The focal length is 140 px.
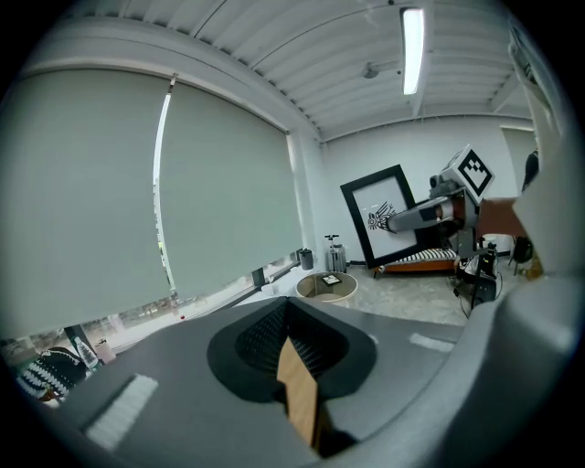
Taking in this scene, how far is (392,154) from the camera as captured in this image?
6.831 ft

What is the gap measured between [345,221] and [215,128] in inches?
106.01

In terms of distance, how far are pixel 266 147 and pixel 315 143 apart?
1.452 meters

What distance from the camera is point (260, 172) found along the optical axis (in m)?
1.502

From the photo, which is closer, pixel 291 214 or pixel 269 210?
pixel 269 210

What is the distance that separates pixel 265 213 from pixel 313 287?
0.975 meters

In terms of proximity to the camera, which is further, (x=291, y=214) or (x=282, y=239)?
(x=291, y=214)

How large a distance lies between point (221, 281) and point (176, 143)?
45.66 inches

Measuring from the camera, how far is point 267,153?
5.252 feet

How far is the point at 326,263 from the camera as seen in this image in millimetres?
2455

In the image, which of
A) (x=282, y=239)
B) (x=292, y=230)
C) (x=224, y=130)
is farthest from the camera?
(x=292, y=230)

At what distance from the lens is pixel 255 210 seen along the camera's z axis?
1411 millimetres

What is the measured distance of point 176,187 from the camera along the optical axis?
2.607ft

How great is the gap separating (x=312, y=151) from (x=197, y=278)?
2552mm

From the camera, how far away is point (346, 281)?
53.12 inches

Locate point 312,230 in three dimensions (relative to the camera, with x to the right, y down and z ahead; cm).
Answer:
(31.9, -2.6, 208.5)

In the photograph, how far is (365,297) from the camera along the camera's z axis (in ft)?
5.405

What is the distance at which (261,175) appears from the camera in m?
1.513

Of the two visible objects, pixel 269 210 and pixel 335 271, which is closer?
pixel 269 210

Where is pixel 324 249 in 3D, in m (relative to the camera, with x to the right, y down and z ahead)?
(0.598, 0.295, 2.392)

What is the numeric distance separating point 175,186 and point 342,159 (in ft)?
9.533

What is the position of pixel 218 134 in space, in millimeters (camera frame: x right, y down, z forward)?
(-689, -922, 1046)

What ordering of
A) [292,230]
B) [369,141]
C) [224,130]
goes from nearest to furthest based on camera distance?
[224,130]
[292,230]
[369,141]
